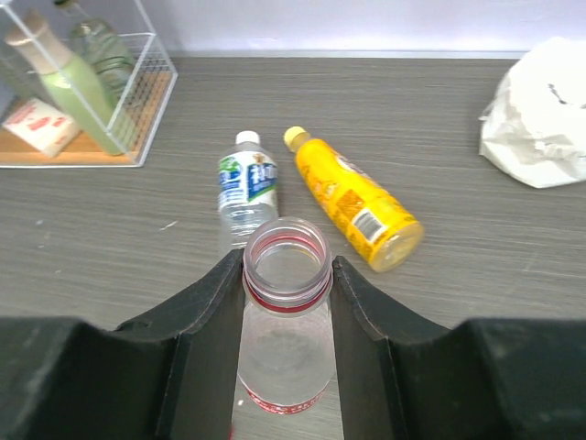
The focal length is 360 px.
Would moving the gripper leftward in the image take it from the white cap at (244, 137) toward the bottle at (373, 220)?
No
If the white cap at (244, 137) were pushed toward the right edge of the photo, would it get horizontally farther from the bottle at (373, 220)?
No
